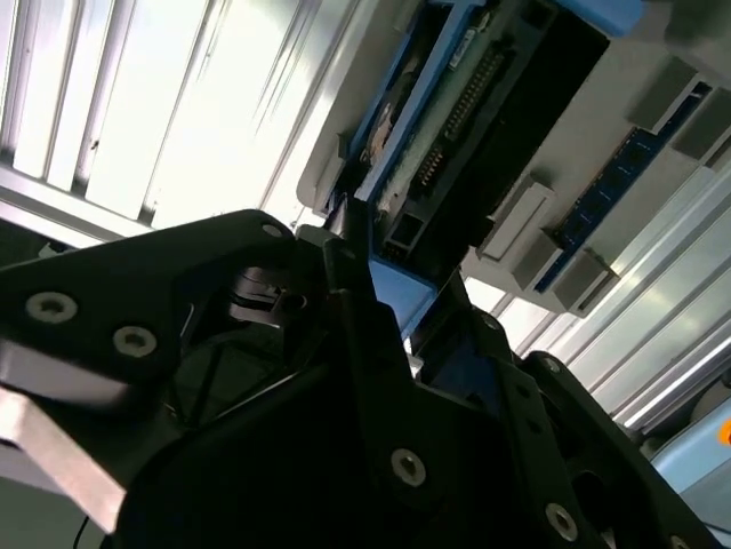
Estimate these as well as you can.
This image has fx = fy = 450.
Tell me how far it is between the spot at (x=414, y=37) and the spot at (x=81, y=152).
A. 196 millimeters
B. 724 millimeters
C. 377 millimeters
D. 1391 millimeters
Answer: A
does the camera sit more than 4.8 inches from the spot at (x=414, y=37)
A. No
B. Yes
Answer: B
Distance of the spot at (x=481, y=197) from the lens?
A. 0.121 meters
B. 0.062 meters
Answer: A
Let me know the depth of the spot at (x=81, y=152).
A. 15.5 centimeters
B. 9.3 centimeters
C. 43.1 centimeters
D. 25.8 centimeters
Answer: D
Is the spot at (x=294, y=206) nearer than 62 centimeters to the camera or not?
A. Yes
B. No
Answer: A
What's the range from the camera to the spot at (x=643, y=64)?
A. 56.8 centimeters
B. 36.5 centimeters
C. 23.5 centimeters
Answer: C
